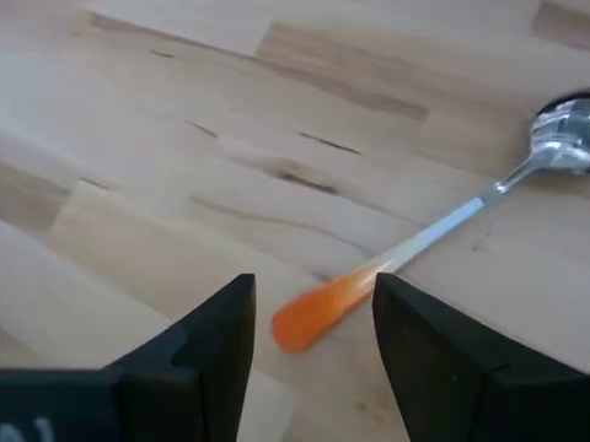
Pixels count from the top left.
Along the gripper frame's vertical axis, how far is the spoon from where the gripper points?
3.8 cm up

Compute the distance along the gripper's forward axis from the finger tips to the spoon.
5.9 cm

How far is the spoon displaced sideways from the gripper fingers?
10.7 cm to the right

